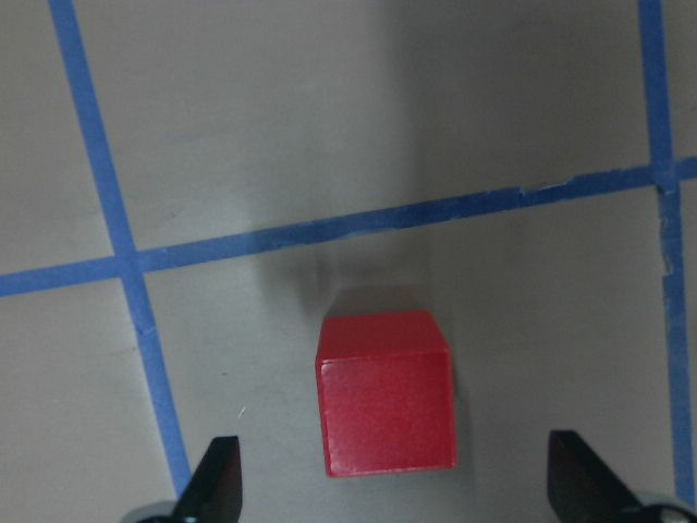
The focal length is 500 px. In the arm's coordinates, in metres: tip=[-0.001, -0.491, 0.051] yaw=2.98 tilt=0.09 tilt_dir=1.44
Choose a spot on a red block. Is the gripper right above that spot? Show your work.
Red block: pixel (383, 367)
Going straight down, the gripper lands at: (389, 438)
Error right in the image ≈ -0.002 m
Error up in the image ≈ 0.023 m
Image right, in the arm's axes = (cos(yaw), sin(yaw)) = (cos(2.98), sin(2.98)) = (-0.987, 0.161)
Image up, in the arm's axes = (-sin(yaw), cos(yaw)) = (-0.161, -0.987)
Move = error right · image right + error up · image up = -0.002 · (-0.987, 0.161) + 0.023 · (-0.161, -0.987) = (-0.002, -0.023) m
New position = tip + move = (-0.001, -0.491) + (-0.002, -0.023) = (-0.003, -0.514) m
Distance to move = √((-0.002)² + (-0.023)²) = 0.023 m
Lined up (within 0.02 m)? 0.023 ≥ 0.02, so no
